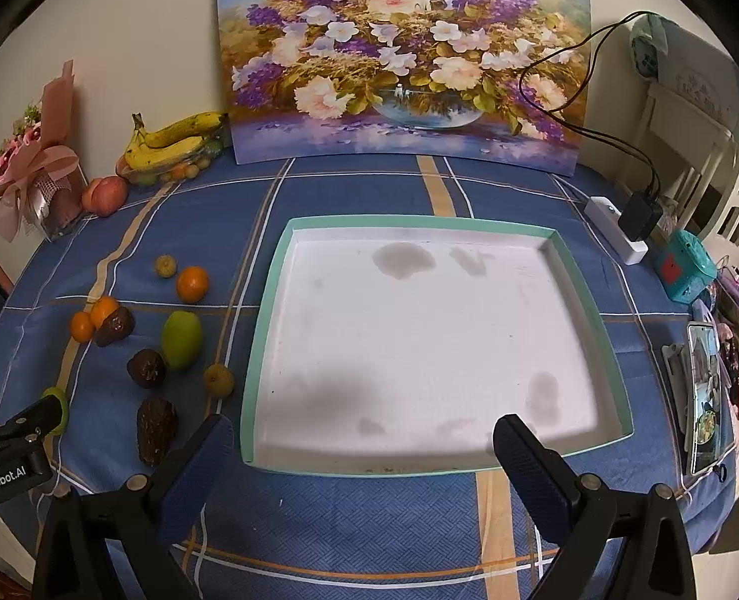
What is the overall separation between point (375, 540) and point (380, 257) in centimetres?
24.4

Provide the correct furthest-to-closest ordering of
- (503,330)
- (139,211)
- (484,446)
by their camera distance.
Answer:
(139,211) → (503,330) → (484,446)

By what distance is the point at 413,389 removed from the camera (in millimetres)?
219

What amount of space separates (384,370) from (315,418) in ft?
0.21

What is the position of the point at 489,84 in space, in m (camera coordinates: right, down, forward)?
(0.184, -0.336, 0.361)

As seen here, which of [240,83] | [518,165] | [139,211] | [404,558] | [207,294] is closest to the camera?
[404,558]

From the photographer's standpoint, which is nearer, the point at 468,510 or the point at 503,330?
the point at 468,510

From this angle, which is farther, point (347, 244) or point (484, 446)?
point (347, 244)

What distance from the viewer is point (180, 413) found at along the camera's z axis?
0.20 m

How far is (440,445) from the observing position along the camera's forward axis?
193 millimetres

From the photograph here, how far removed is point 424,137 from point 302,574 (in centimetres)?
53.6

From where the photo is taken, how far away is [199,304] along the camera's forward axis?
0.27 meters

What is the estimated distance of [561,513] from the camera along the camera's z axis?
52mm

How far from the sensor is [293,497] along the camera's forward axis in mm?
169

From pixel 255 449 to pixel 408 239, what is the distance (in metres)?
0.24

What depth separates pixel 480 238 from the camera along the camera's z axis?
0.31 m

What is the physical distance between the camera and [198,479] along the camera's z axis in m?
0.07

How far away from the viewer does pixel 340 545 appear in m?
0.15

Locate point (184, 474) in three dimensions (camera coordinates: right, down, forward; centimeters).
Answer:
(-5.0, 4.5, 6.1)

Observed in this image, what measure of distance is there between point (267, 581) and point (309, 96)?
554 millimetres

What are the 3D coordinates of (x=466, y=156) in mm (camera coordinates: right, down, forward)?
(157, -235, 444)

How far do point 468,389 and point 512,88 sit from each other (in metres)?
0.45

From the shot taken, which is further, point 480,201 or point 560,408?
point 480,201
